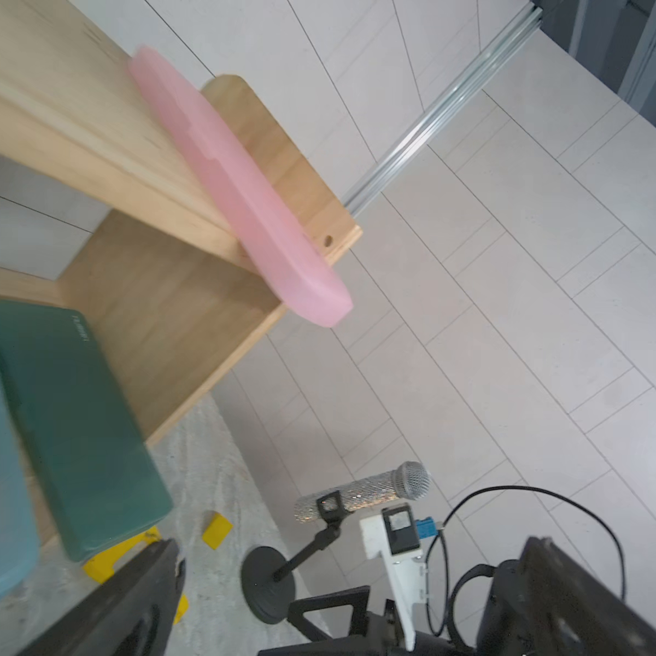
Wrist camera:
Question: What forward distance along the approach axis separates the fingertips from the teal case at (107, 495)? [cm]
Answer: 12.3

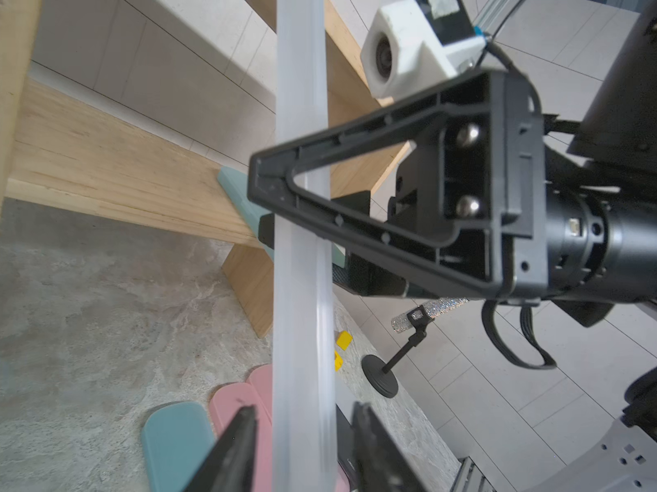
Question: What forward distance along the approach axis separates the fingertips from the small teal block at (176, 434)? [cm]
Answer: 14.1

